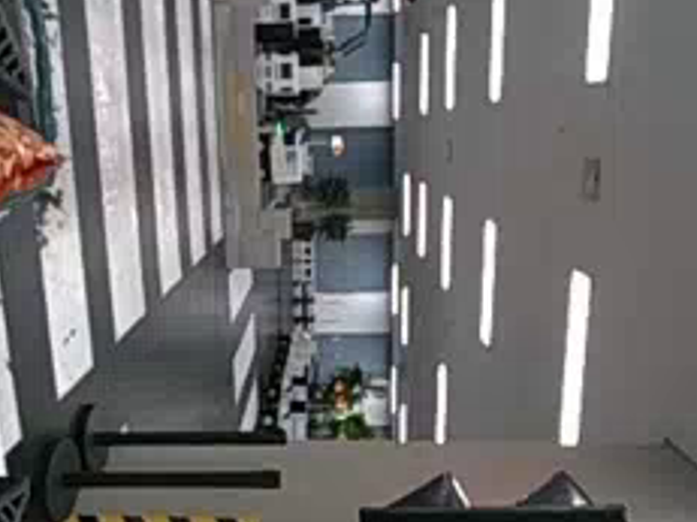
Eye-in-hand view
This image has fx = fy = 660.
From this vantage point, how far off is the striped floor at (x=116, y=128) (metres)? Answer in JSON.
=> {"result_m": 3.27}
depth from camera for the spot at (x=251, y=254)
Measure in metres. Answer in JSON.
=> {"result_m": 6.86}
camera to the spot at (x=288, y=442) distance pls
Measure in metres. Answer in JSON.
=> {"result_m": 3.16}
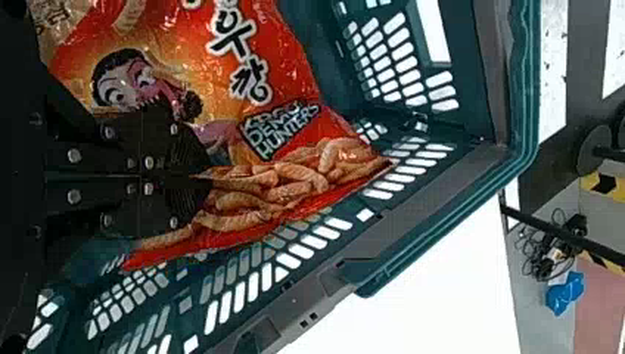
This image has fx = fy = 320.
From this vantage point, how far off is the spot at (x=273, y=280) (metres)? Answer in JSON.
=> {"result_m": 0.18}
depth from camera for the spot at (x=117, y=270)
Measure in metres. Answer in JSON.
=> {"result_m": 0.25}
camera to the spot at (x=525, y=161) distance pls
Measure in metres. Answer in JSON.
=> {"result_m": 0.17}
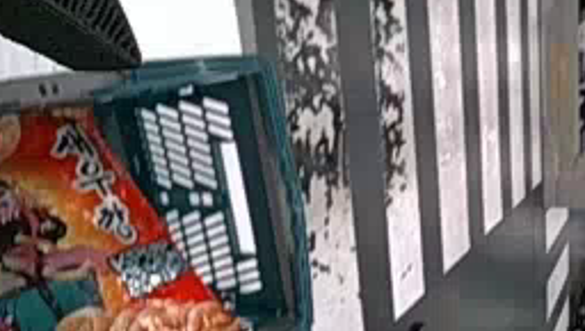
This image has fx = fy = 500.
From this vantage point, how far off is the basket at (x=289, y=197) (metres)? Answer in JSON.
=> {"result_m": 0.34}
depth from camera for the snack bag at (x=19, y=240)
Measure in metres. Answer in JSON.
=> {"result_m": 0.28}
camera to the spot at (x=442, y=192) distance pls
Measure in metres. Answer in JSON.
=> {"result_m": 3.08}
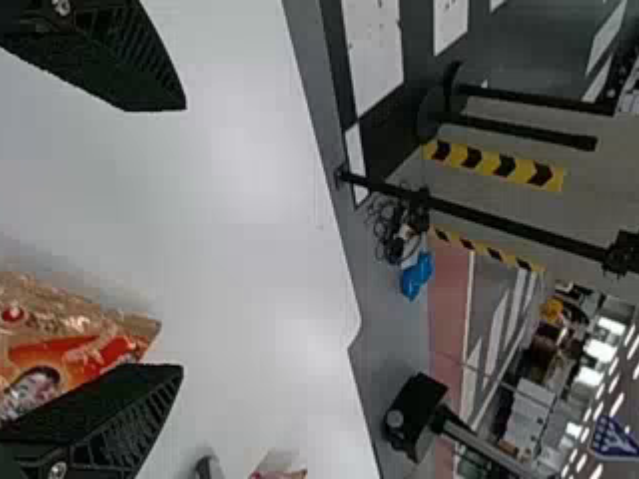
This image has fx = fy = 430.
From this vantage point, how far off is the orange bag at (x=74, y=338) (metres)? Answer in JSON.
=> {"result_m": 0.39}
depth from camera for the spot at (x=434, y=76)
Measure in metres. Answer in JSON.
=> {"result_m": 2.37}
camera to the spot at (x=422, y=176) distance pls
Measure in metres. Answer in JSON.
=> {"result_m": 2.66}
